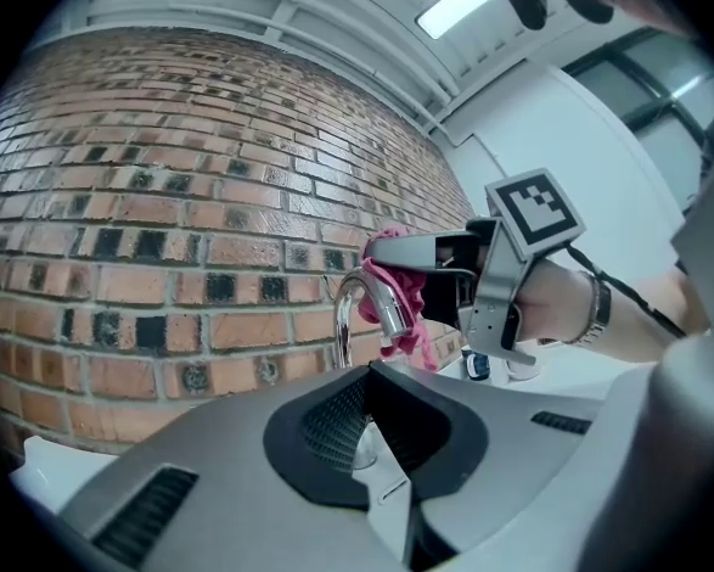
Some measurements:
Question: Nearer to camera: the faucet near x=393, y=312, or pixel x=234, y=183?
Answer: The faucet near x=393, y=312

Question: please estimate depth for pixel x=420, y=254
[centimeters]
Answer: Roughly 14.4 cm

Question: what is distance of pixel x=223, y=219 to the camera
[centimeters]
Answer: Roughly 25.6 cm

Question: What distance is there between the faucet near x=393, y=312 and pixel x=223, y=219 in centimeters?
Answer: Roughly 30.3 cm

